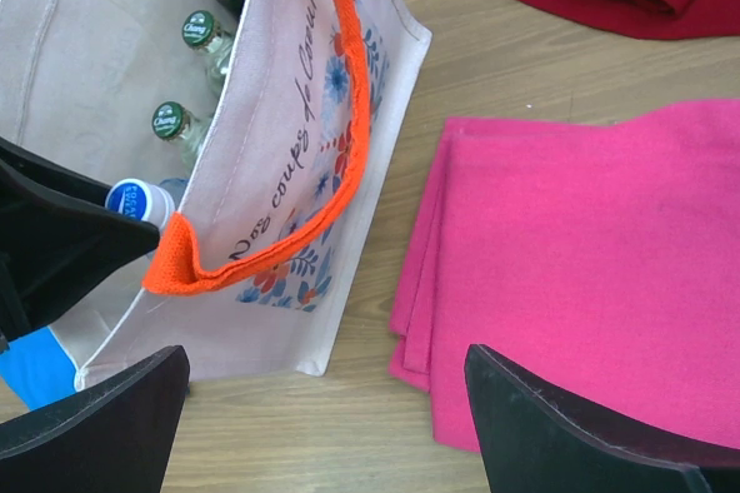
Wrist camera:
- If the gripper swept sideways toward the orange handle at <174, 273>, which of its sides, right or left, would the gripper reach last, as seen from the camera?
= left
- Applying a synthetic depth-of-field filter focused right near the lens, which would lose more detail, the orange handle at <174, 273> or the bottle at <205, 35>?
= the bottle
- If you ran np.flipud on the photo, which side would the pink cloth at <574, 248> appear on, right or left?
= right
- If the image were displayed upside down on a monitor, which of the bottle at <205, 35> or the orange handle at <174, 273> would a viewer see further up the screen?
= the orange handle
- If the camera faces along -z, as in OpenGL, which would have the larger z coordinate, the orange handle at <174, 273> or the bottle at <205, 35>?
= the orange handle
